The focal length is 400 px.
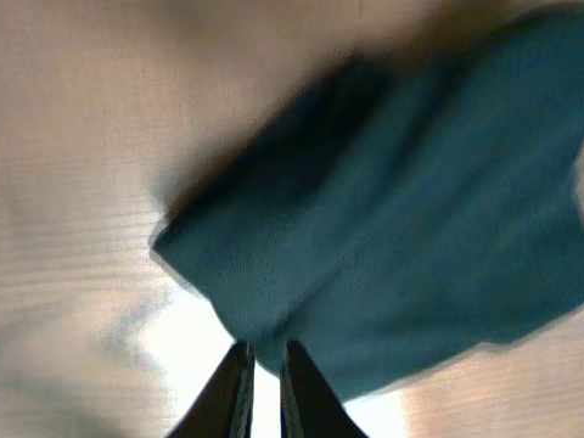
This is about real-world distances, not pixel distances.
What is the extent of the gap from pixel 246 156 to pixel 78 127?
0.09m

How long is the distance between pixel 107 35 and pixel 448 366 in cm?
30.1

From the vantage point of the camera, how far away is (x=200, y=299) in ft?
0.80

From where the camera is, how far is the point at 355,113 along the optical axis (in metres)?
0.23

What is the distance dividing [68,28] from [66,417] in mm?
240

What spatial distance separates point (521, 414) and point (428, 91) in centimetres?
25.4

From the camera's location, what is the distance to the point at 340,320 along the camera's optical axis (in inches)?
10.07

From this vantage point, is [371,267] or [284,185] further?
[371,267]

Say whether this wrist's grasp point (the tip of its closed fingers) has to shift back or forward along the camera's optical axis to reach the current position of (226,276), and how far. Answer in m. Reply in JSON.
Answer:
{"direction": "forward", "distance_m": 0.124}

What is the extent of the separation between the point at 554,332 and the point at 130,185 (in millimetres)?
306

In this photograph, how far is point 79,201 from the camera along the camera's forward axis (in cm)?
21.6

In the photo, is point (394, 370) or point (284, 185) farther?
point (394, 370)

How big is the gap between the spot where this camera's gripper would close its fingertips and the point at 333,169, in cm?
13.9

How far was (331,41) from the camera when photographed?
21.8cm

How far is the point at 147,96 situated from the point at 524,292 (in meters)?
0.27

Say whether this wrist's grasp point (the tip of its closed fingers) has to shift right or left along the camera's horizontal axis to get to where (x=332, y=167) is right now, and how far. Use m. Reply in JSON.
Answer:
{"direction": "right", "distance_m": 0.030}

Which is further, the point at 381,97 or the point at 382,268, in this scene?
the point at 382,268

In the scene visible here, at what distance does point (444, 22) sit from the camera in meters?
0.23

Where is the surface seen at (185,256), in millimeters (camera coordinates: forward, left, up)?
(215, 59, -21)

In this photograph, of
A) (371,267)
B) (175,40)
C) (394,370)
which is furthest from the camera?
(394,370)

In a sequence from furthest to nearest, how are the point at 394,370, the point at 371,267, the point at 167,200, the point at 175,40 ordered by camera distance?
the point at 394,370
the point at 371,267
the point at 167,200
the point at 175,40

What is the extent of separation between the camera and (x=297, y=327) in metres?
0.25

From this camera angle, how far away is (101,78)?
202 millimetres

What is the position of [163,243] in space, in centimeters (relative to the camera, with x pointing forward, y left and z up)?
(21.7, 7.2, -1.4)

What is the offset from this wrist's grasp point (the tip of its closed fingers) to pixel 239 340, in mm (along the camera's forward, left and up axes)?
(152, 25, -42)

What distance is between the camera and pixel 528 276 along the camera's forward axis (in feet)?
0.89

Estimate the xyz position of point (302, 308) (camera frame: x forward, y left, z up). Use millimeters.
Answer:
(248, -6, -56)
